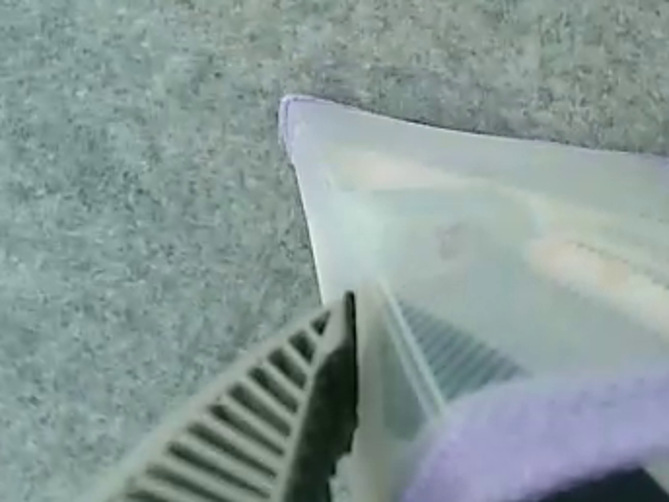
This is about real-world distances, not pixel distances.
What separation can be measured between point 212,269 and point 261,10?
0.086 metres

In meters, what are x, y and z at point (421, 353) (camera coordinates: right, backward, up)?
(0.011, -0.115, -0.013)

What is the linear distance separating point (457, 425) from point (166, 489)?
32 millimetres

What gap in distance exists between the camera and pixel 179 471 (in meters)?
0.097

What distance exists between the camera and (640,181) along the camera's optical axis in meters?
0.269

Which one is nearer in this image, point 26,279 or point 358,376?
point 358,376

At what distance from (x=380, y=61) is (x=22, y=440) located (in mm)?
155

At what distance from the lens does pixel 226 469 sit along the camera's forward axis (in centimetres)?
9.8

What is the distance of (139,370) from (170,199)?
51 mm

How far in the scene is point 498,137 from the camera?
11.18 inches

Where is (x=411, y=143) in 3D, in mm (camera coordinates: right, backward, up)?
(24, -270, 33)

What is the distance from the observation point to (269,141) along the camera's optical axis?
0.279 m

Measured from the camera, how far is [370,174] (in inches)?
10.28

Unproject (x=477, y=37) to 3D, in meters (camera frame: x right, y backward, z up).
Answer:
(0.048, -0.290, 0.072)

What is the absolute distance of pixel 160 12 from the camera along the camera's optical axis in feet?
0.927

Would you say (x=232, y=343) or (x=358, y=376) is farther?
(x=232, y=343)

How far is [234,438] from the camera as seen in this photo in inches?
4.04

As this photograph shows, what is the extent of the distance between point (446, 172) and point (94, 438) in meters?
0.126

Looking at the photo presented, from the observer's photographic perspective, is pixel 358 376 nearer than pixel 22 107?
Yes

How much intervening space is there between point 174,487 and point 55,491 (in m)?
0.181

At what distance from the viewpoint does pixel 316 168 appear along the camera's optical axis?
0.271 meters
